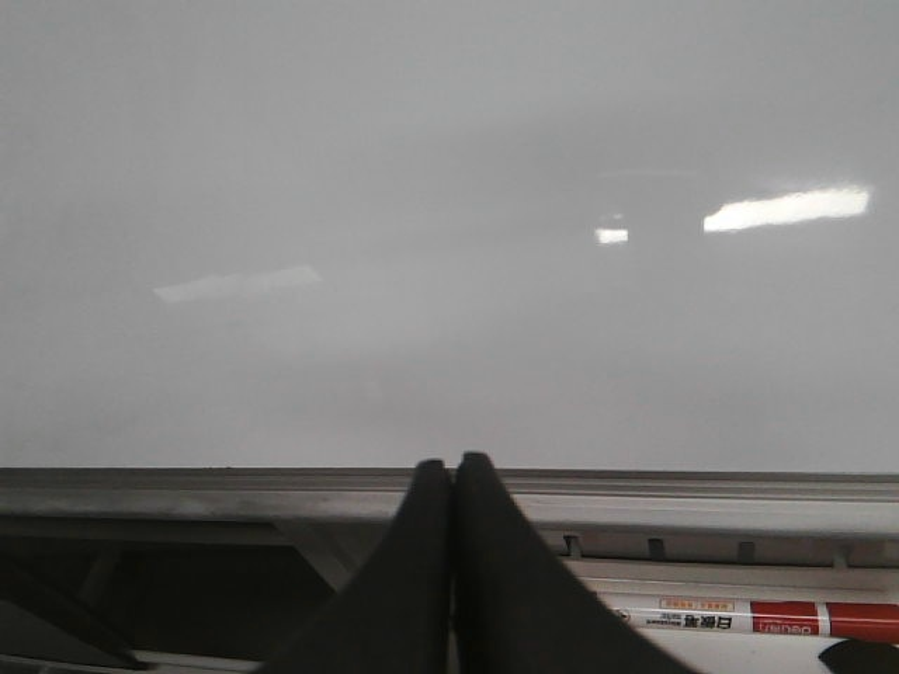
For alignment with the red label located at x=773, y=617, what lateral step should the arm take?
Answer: right 15.1 centimeters
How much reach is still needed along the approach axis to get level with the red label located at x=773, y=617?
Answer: 15.6 centimeters
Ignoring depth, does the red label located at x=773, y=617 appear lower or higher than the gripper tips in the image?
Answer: lower
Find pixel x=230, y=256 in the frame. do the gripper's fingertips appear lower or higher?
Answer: lower
